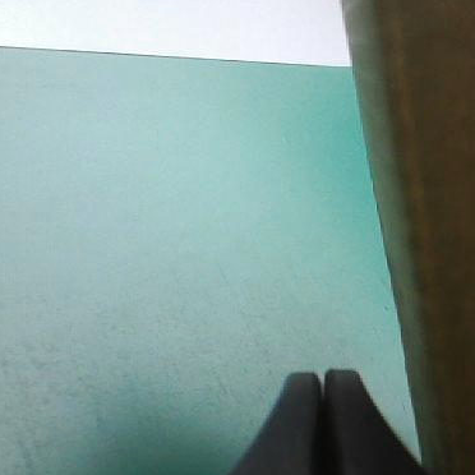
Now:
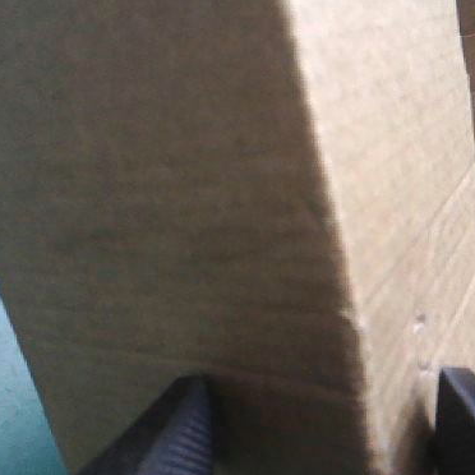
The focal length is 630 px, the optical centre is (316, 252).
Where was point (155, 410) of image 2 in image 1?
on the gripper
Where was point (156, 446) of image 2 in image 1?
on the gripper
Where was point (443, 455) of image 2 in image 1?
on the gripper
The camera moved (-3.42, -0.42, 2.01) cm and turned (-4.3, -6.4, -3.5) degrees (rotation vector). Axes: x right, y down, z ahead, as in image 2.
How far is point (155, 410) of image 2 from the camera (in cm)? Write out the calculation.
Same point in image 1: it moves with the camera, so can't triangulate
Estimated depth ≈ 10.0 cm
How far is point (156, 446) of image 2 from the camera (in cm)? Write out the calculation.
Same point in image 1: it moves with the camera, so can't triangulate
Estimated depth ≈ 8.9 cm
